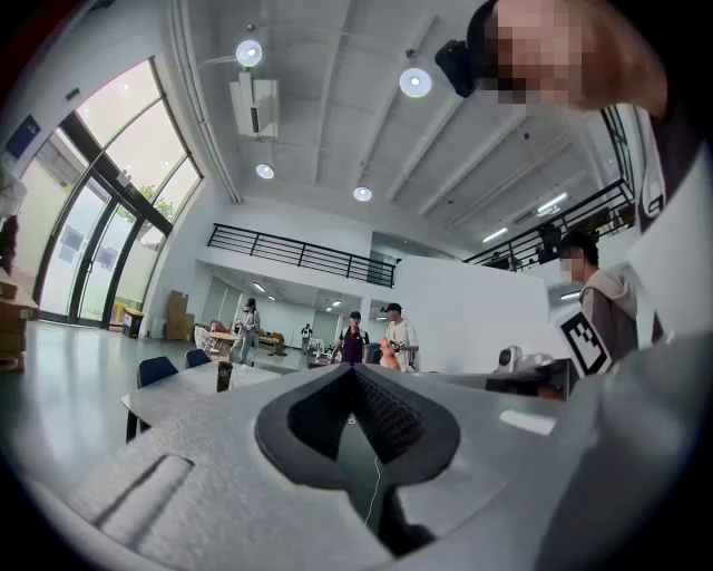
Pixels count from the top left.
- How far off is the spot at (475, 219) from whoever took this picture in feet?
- 18.8 ft
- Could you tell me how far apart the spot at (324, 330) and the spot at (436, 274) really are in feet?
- 20.3 ft
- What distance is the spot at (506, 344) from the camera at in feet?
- 6.0 ft
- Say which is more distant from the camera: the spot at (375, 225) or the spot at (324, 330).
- the spot at (324, 330)
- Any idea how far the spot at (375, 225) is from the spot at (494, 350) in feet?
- 16.6 ft
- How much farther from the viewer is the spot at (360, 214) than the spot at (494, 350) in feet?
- 12.4 ft
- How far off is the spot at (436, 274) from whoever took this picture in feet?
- 11.6 ft
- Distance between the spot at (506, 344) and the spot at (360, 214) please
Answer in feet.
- 17.9 ft
